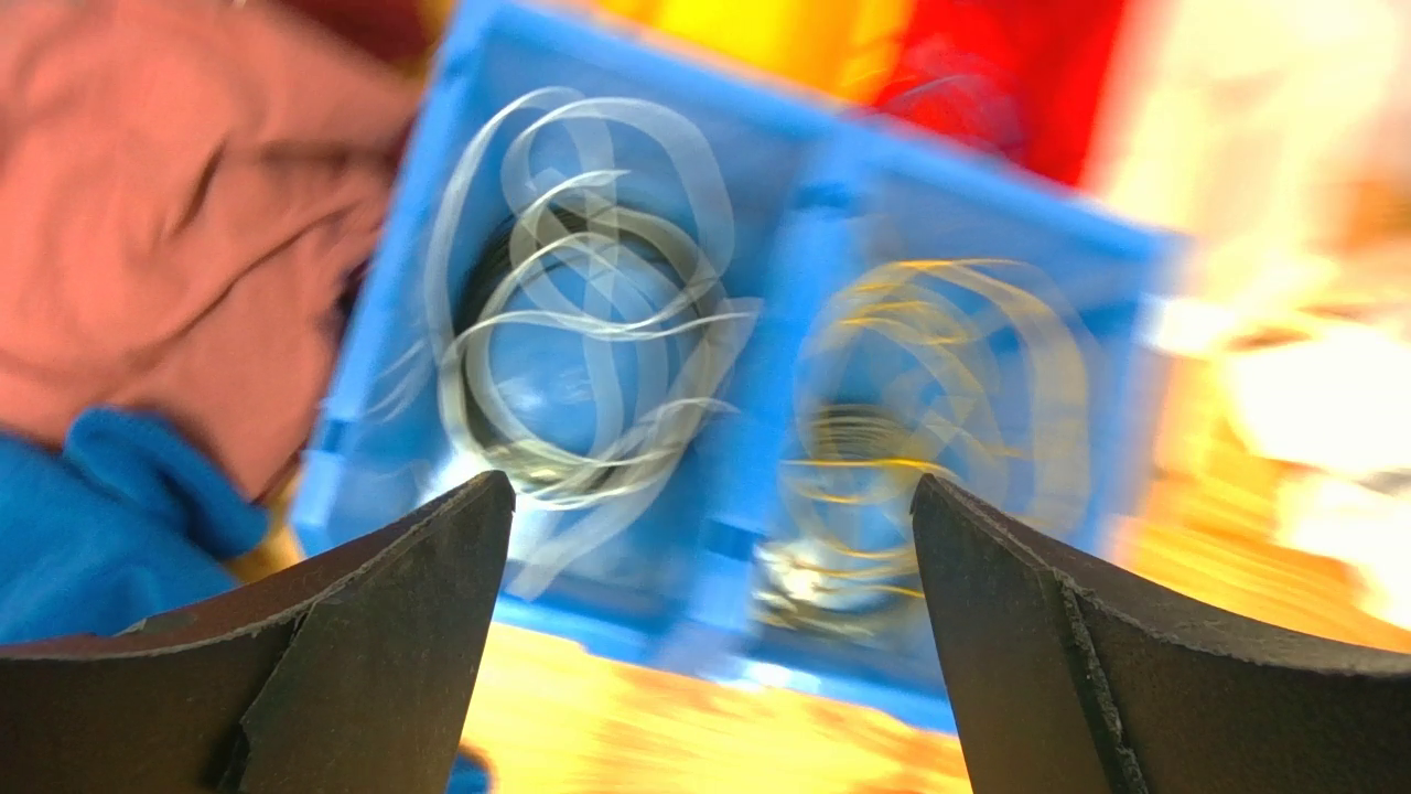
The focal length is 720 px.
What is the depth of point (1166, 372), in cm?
41.8
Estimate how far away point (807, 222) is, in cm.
27.7
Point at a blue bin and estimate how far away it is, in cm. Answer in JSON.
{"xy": [825, 172], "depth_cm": 27.7}
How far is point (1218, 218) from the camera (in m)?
0.404
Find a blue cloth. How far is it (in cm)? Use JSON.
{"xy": [125, 516], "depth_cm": 27.3}
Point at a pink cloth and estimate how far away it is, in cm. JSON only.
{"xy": [203, 128], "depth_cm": 27.8}
